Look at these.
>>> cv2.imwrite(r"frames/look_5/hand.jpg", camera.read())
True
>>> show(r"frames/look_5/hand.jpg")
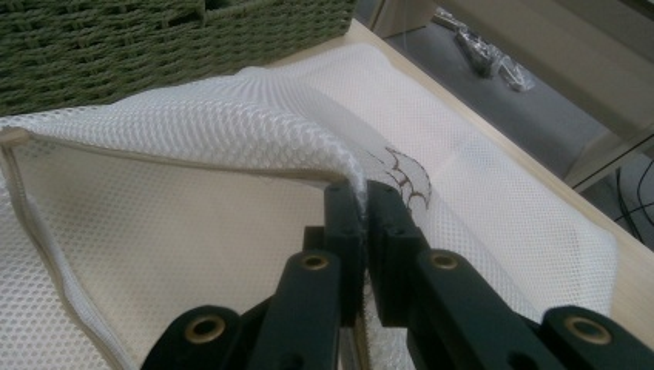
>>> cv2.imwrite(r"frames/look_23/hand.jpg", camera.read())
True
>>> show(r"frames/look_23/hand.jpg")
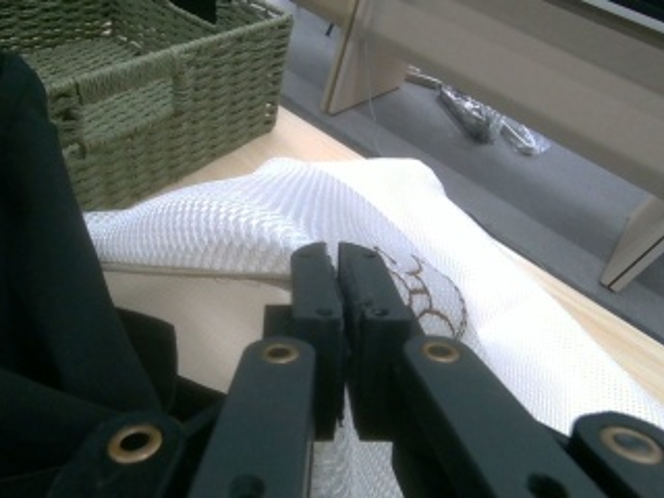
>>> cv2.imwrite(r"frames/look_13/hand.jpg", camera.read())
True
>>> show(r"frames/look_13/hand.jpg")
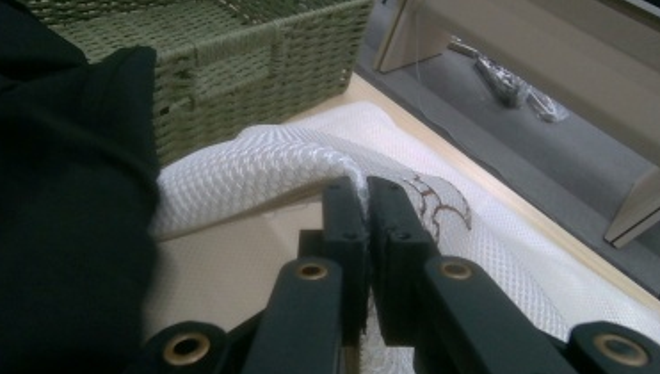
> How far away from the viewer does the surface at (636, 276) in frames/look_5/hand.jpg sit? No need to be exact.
342 mm
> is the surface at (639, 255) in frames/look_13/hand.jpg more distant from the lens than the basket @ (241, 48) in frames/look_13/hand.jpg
yep
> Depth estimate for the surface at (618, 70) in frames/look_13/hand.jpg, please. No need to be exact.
1228 mm
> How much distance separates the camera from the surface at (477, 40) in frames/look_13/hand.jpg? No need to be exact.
1501 mm
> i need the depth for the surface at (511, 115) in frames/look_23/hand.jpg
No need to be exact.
1479 mm
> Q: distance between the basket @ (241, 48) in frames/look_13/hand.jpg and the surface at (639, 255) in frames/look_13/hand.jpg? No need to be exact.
1753 mm
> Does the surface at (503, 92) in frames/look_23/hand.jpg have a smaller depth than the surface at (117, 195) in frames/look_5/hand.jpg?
nope
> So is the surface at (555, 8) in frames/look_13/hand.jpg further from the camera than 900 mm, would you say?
yep
